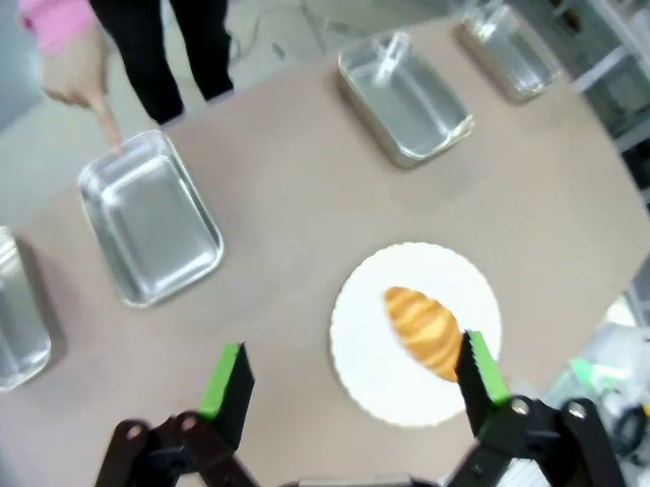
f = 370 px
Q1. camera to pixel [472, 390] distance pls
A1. Approx. 11.6 cm.

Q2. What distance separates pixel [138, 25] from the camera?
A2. Approx. 69.2 cm.

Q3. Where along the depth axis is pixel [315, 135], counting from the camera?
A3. Approx. 47.2 cm.

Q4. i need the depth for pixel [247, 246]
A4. Approx. 43.1 cm.

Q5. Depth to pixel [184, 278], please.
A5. Approx. 40.8 cm.

